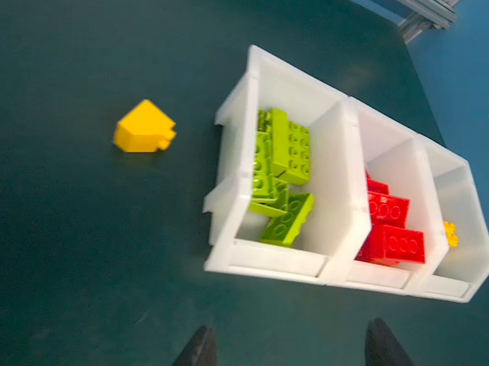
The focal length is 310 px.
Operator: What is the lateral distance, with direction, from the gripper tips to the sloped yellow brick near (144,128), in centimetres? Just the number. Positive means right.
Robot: -10.8
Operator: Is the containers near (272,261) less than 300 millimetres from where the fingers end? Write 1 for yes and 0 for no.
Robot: 1
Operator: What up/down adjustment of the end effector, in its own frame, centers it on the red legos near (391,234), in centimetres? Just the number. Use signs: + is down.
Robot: 11.9
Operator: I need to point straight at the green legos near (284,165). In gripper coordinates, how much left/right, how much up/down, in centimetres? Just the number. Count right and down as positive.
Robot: (0.1, 5.4)
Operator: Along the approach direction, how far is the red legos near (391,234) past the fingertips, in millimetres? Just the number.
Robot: 185
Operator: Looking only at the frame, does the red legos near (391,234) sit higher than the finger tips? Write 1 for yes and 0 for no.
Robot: 1
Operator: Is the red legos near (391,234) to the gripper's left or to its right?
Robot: right
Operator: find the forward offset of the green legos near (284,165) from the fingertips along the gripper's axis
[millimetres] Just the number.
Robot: 203
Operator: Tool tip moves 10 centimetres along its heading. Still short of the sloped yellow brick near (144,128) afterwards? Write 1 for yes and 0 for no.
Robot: 1
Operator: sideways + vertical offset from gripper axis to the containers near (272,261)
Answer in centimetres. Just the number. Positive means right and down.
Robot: (-0.9, 9.9)
